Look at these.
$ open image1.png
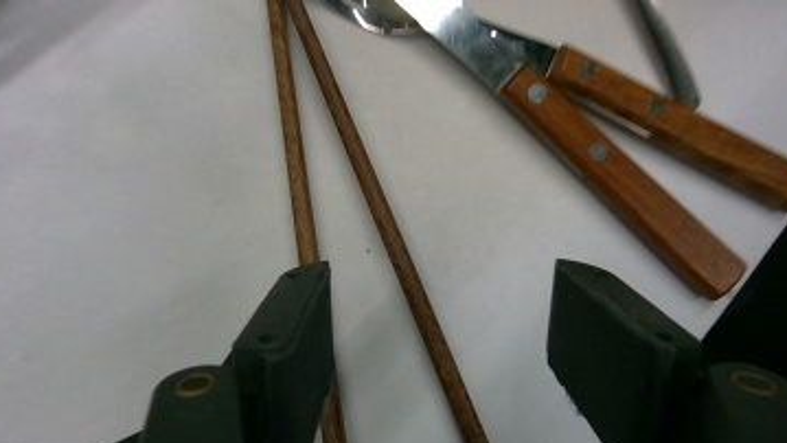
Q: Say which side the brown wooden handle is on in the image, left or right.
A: Right
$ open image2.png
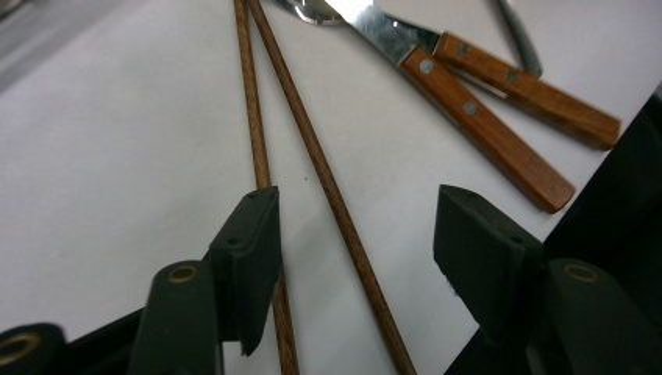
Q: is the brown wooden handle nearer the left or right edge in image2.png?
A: Right
